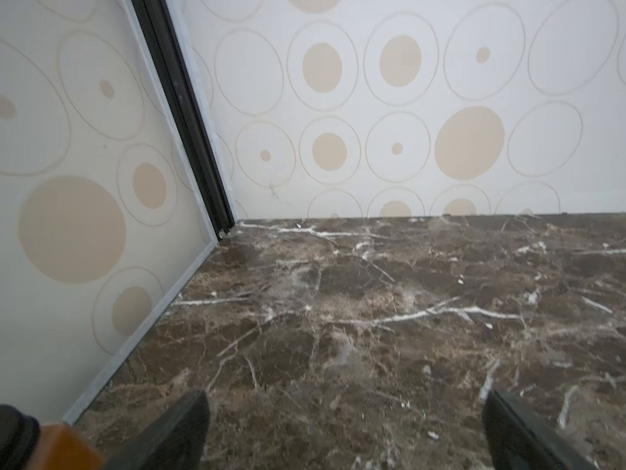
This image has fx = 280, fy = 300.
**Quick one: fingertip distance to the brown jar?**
15.5 cm

